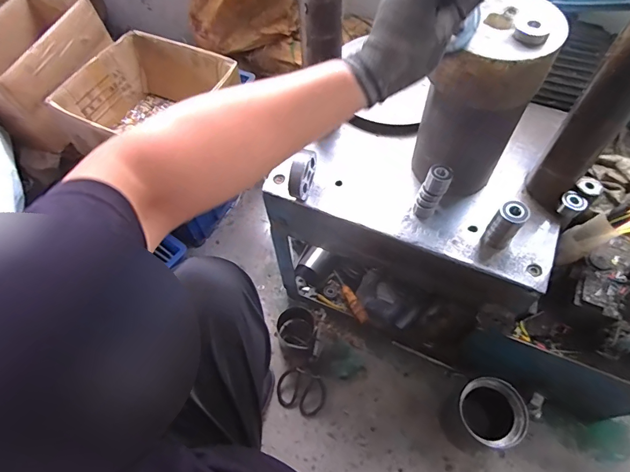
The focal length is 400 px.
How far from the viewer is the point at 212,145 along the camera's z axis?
346 millimetres

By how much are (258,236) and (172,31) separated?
3.219 ft

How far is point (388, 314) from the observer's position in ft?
3.114

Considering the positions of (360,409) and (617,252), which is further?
(360,409)

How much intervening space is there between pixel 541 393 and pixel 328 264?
0.541 meters

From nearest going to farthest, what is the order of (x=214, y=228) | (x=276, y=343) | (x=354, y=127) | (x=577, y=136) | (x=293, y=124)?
(x=293, y=124), (x=577, y=136), (x=354, y=127), (x=276, y=343), (x=214, y=228)

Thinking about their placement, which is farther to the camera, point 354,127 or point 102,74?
point 102,74

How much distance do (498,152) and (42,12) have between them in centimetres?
109.6

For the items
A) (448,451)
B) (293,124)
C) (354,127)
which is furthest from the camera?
(448,451)

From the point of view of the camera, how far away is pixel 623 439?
0.829 m

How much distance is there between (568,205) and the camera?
2.034ft

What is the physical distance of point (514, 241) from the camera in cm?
62.0

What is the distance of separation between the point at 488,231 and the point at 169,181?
460 mm

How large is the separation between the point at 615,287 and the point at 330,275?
0.612 metres

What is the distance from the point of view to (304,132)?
40.0 centimetres

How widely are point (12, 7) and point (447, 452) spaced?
4.702 feet

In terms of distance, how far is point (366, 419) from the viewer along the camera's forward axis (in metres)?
0.905

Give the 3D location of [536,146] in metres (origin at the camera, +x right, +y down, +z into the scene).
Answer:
(0.387, -0.156, 0.705)

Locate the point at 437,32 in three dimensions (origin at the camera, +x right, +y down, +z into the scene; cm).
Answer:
(11.3, -18.8, 37.5)

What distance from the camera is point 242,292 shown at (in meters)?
0.556

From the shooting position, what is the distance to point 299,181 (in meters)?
0.620

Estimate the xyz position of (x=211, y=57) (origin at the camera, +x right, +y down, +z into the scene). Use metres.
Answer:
(-0.228, -0.395, 0.893)

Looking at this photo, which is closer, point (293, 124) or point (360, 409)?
point (293, 124)
